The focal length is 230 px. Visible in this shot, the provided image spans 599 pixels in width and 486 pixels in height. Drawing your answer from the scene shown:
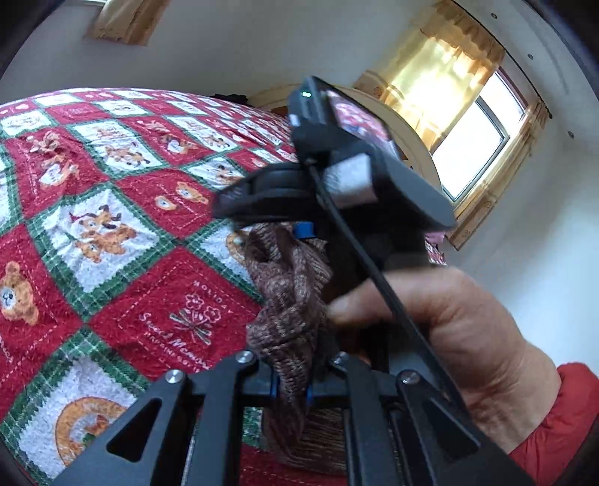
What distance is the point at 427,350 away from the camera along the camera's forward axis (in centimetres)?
6.7

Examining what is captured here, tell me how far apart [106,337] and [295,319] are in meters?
0.095

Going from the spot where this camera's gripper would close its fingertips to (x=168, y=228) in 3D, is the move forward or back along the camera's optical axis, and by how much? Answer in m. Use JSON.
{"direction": "forward", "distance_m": 0.029}

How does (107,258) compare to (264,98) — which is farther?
(264,98)

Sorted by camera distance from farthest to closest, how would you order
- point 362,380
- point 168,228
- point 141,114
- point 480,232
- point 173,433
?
point 480,232
point 141,114
point 168,228
point 362,380
point 173,433

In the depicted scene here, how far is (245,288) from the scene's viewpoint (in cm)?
16.9

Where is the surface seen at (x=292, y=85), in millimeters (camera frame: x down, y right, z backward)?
(-1283, -1, -1382)

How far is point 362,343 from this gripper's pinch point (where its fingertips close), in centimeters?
4.5

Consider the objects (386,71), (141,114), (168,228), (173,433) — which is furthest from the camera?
(386,71)

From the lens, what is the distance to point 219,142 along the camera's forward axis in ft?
1.159

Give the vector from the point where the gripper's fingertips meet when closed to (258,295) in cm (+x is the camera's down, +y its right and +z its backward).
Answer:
(-0.4, -2.6, -4.2)

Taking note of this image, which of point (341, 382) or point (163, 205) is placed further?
point (163, 205)

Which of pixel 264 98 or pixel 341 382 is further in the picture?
pixel 264 98

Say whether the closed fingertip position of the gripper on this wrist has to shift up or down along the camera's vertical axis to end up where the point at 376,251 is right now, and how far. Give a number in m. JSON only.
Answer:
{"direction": "up", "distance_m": 0.037}

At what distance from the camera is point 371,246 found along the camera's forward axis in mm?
100

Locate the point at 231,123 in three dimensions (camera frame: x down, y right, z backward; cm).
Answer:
(-35.2, -16.2, -52.4)

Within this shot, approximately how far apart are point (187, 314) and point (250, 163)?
298 mm

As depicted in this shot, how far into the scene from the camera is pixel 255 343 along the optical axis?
86mm

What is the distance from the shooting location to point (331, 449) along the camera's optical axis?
0.098 m

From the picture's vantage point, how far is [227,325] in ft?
0.449

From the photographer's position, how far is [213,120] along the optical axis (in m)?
0.433

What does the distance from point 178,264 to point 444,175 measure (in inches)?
80.30

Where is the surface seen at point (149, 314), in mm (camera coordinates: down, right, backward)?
(33, -80, -107)

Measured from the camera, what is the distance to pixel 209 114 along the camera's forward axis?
1.497ft

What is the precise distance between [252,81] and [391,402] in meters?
2.004

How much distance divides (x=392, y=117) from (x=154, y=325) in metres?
1.774

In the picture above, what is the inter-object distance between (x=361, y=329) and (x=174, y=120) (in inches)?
16.78
